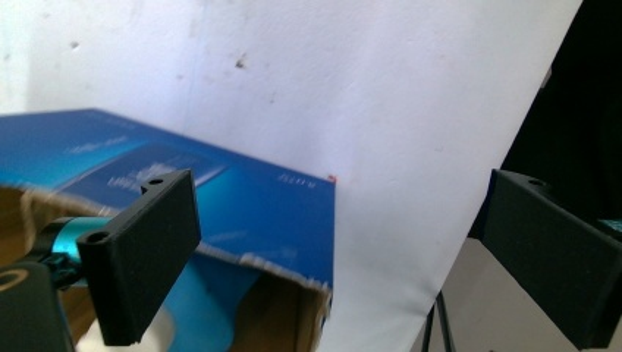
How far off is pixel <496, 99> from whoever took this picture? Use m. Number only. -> 0.279
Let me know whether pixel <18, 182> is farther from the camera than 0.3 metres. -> no
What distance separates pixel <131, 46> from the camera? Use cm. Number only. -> 28.4
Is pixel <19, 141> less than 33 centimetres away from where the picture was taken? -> yes
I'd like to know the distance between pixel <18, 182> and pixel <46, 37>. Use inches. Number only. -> 8.4
